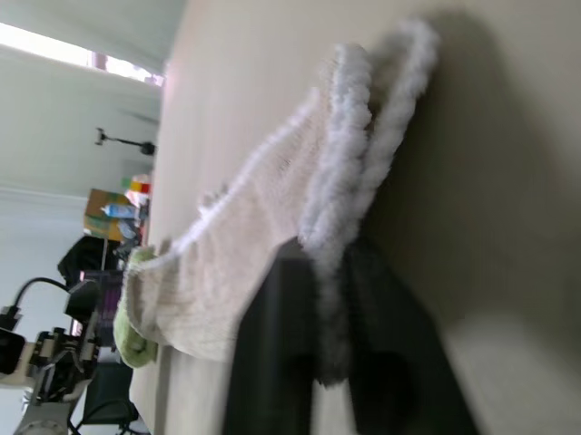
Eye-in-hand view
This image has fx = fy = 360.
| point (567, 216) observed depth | 2.6 inches |
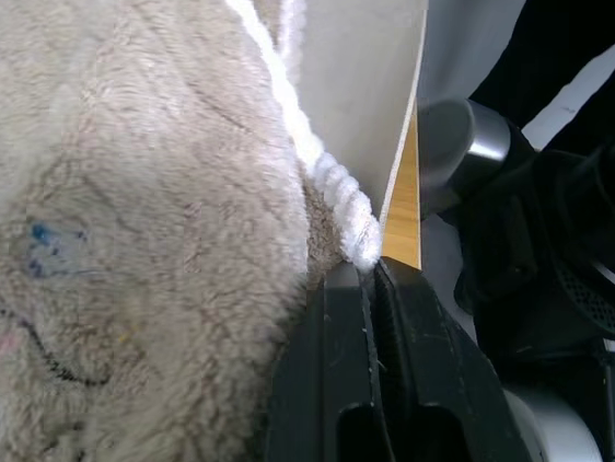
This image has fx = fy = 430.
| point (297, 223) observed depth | 3.7 inches |
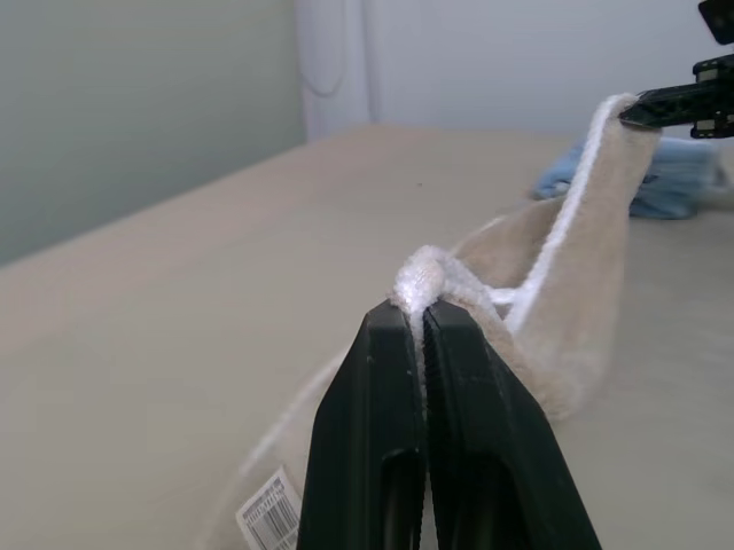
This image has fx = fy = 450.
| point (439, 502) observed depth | 2.6 inches |
